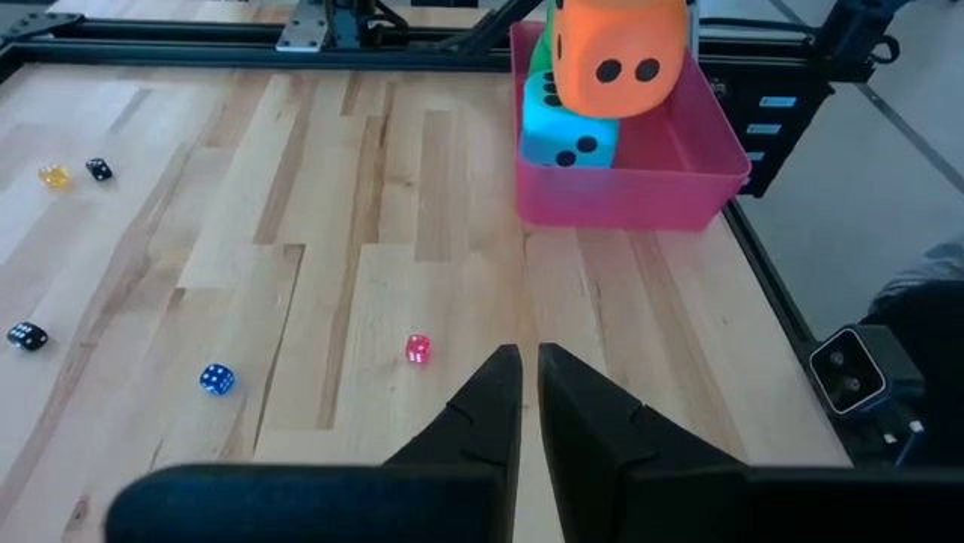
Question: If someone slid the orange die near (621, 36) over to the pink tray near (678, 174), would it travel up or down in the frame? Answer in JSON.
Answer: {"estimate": "down"}

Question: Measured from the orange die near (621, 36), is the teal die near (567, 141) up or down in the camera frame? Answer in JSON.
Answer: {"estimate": "down"}

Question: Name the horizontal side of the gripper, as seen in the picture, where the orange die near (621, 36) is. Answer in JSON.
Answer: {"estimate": "right"}

